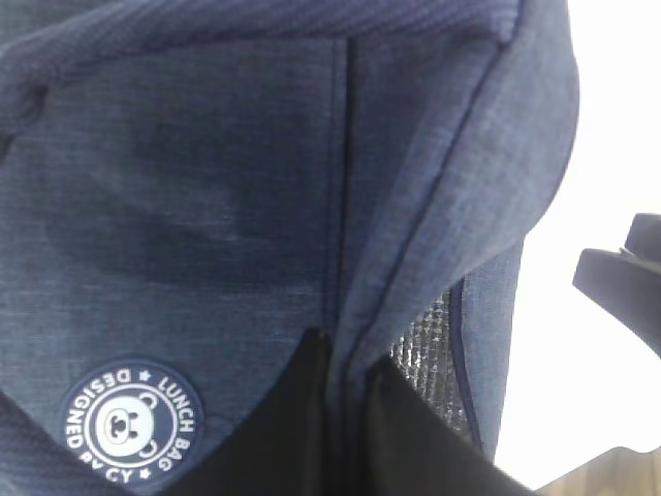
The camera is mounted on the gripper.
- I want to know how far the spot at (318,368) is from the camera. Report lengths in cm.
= 9.6
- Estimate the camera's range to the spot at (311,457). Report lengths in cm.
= 7.0
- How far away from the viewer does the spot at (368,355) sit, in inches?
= 3.9
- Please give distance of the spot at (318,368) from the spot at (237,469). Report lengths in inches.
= 1.3
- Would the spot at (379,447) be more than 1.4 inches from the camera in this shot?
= yes
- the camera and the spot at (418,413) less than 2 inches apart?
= no
